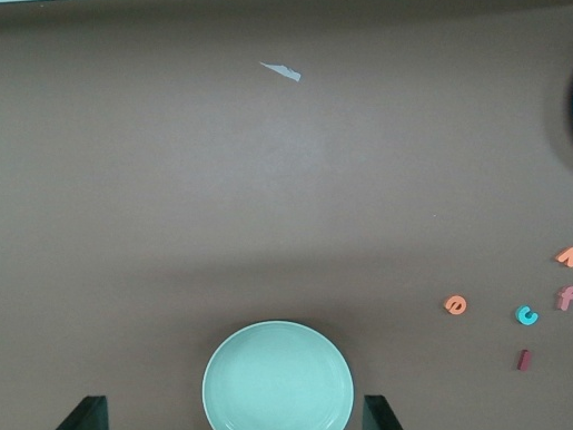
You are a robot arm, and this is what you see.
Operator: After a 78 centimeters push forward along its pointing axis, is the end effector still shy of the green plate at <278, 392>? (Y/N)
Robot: N
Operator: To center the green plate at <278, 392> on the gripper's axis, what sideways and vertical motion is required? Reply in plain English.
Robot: The sideways and vertical offset from the gripper's axis to the green plate at <278, 392> is 3 centimeters right and 18 centimeters down.
